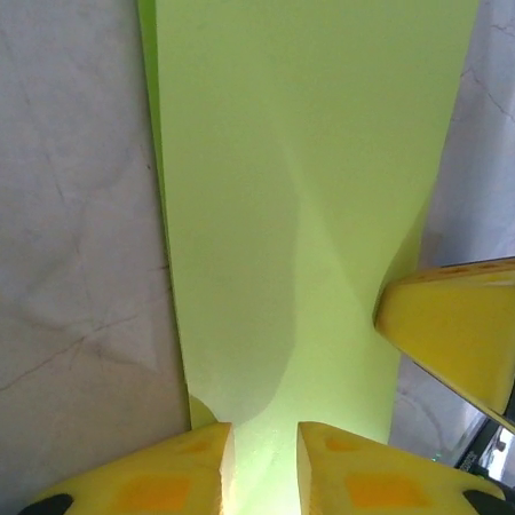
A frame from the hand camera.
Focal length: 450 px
Question: Gripper-to-paper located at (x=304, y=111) alignment offset, please. No need to be exact.
Answer: Correction is 1cm right and 6cm up.

Question: What's the range from the camera to the paper? No need to be exact.
Answer: That's 8cm.

